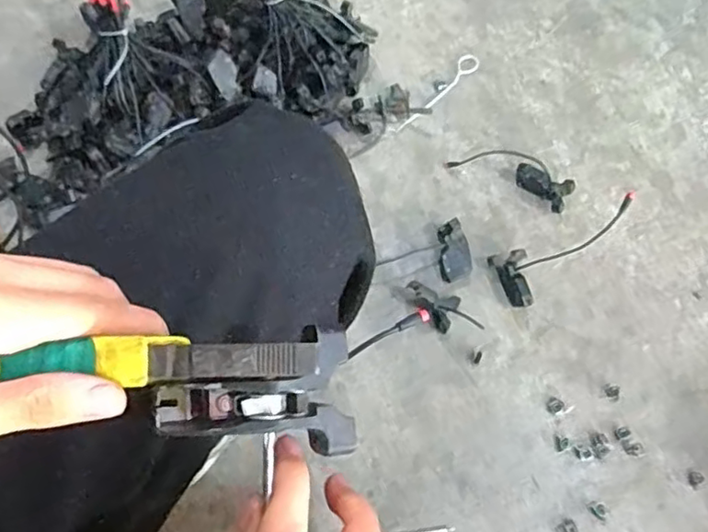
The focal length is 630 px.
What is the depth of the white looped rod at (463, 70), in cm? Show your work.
Endpoints: (394, 131), (479, 59)
Actual size ≈ 16.6 cm
Size in pixels = √((479 - 394)² + (131 - 59)²) = 111 px
Distance = focal length · actual size / size in pixels = 630 · 16.6 / 111 = 94.2 cm
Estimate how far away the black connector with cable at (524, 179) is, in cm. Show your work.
Endpoints: (448, 161), (563, 209)
Actual size ≈ 17.4 cm
Size in pixels = √((563 - 448)² + (209 - 161)²) = 125 px
Distance = focal length · actual size / size in pixels = 630 · 17.4 / 125 = 87.7 cm
